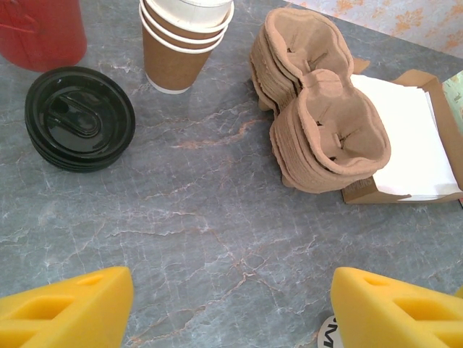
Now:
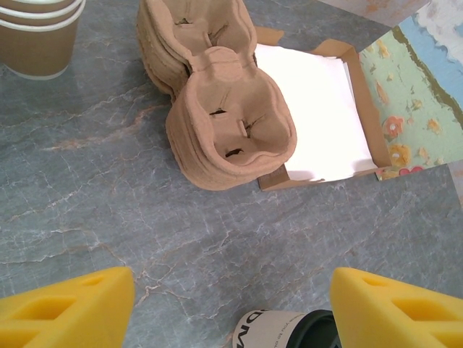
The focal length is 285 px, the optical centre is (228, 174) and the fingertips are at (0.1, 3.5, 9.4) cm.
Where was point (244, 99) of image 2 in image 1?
[339, 115]
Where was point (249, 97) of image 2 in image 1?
[344, 113]
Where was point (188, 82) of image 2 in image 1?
[299, 95]
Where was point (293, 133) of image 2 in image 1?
[387, 144]
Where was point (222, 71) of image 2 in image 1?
[326, 88]
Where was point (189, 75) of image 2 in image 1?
[298, 91]
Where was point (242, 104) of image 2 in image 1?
[337, 119]
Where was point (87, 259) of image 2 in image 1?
[198, 240]
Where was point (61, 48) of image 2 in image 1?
[196, 69]
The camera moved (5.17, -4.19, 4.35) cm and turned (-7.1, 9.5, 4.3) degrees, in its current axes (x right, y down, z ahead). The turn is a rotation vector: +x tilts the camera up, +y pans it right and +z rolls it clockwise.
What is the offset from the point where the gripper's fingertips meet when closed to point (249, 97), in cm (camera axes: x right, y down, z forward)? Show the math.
Same point in image 1: (344, 113)
Lens distortion: small
Corrected for the turn = (344, 113) rotated by (7.1, -9.5, -4.3) degrees = (289, 72)
Disparity in x = 289 - 249 = 40 px
Pixels from centre = 289 - 228 = 61 px
Depth = (focal length * move right - pixels from centre * move ahead) / disparity = (285 * 5.17 - 61 * 4.35) / 40 = (1473.45 - 265.35) / 40 = 1208.1 / 40 = 30.2 cm
Right of the camera = (x - centre x) * depth / focal length = (249 - 228) * 30.2 / 285 = 2.2 cm
Down from the camera = (y - centre y) * depth / focal length = (97 - 174) * 30.2 / 285 = -8.2 cm
Offset = (right, down, depth) - fingertips = (2.2, -8.2, 30.2) - (0.1, 3.5, 9.4) = (2.1, -11.7, 20.8) cm
Is that point where the fingertips would close? no
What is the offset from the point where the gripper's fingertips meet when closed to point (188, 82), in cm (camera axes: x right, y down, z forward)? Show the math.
Same point in image 1: (299, 95)
Lens distortion: small
Corrected for the turn = (299, 95) rotated by (7.1, -9.5, -4.3) degrees = (245, 54)
Disparity in x = 245 - 188 = 57 px
Pixels from centre = 245 - 228 = 17 px
Depth = (focal length * move right - pixels from centre * move ahead) / disparity = (285 * 5.17 - 17 * 4.35) / 57 = (1473.45 - 73.95) / 57 = 1399.5 / 57 = 24.6 cm
Right of the camera = (x - centre x) * depth / focal length = (188 - 228) * 24.6 / 285 = -3.5 cm
Down from the camera = (y - centre y) * depth / focal length = (82 - 174) * 24.6 / 285 = -7.9 cm
Offset = (right, down, depth) - fingertips = (-3.5, -7.9, 24.6) - (0.1, 3.5, 9.4) = (-3.6, -11.4, 15.2) cm
Is that point where the fingertips would close? no
